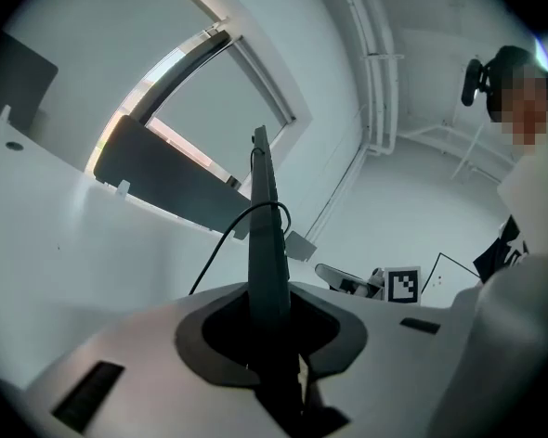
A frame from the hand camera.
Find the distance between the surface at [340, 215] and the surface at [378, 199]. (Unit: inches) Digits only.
23.1
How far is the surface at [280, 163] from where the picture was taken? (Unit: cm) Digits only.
87.1
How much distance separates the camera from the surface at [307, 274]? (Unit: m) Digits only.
1.180
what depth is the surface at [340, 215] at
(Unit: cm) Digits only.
186.9
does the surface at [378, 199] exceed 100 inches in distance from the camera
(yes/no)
no
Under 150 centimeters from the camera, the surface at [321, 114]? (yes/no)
yes
